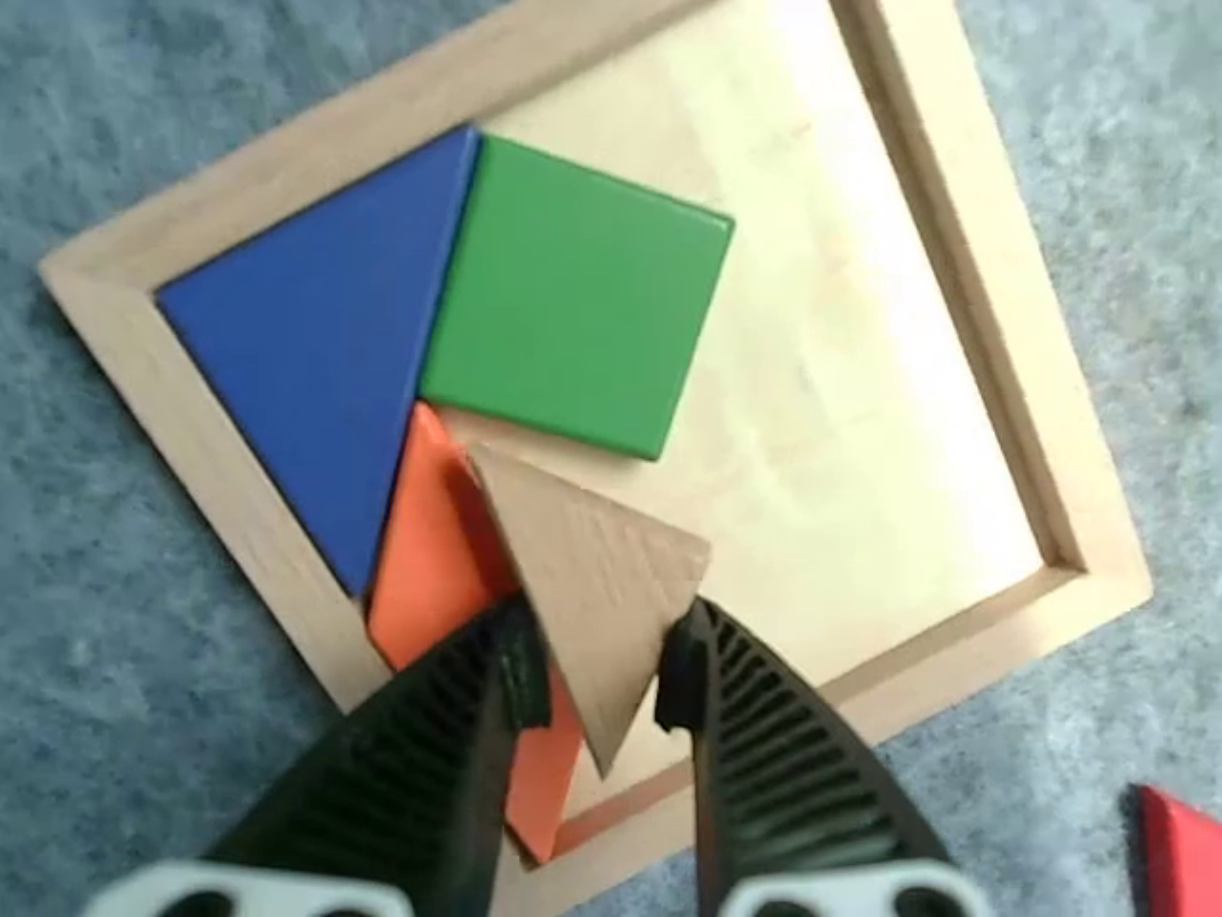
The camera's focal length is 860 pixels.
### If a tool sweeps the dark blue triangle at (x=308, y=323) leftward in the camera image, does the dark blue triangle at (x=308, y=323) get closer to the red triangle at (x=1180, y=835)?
No

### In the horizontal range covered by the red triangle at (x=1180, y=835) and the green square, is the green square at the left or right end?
Left

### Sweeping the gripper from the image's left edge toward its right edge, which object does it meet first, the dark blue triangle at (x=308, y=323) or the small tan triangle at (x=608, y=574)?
The dark blue triangle

